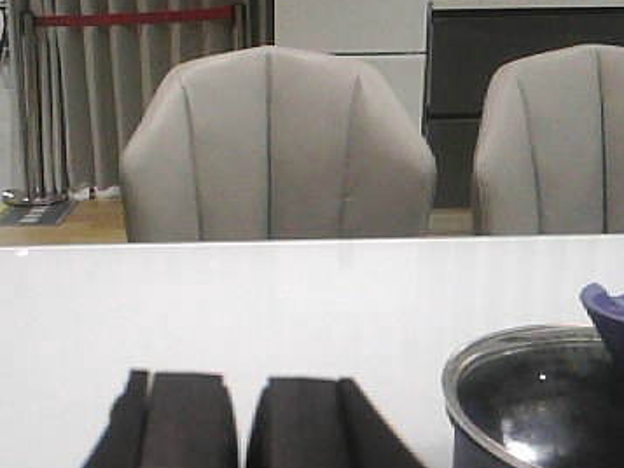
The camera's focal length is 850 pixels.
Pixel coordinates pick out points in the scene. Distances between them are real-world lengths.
The Euclidean distance from the point at x=563, y=89 to the point at x=514, y=287 measures 70 centimeters.
Measured from the camera, the point at x=175, y=98 is 134 centimeters away.
Measured point to point, the point at x=259, y=428 and the point at x=175, y=98 are 128 centimeters apart.
